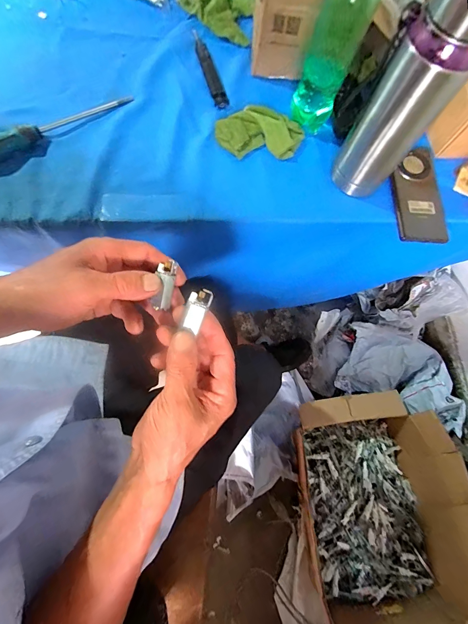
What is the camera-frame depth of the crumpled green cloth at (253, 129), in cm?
46.9
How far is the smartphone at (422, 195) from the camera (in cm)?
47.1
